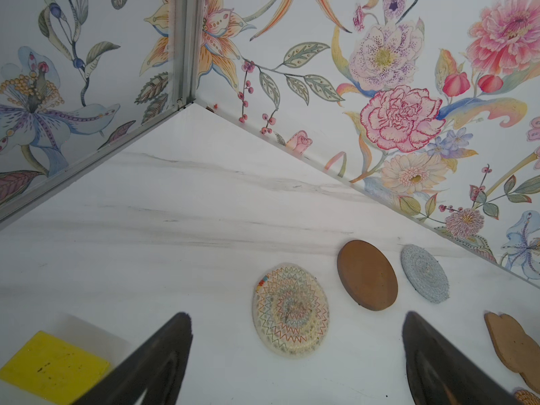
Would moving the gripper left in the camera's view bring it closer to the yellow block at pixel (51, 369)?
yes

Quick one, camera's view: which side of the yellow block at pixel (51, 369) is closer to the gripper, right or left?
right

Is the grey woven coaster at pixel (423, 269) closer to the right or left edge of the photo?
right

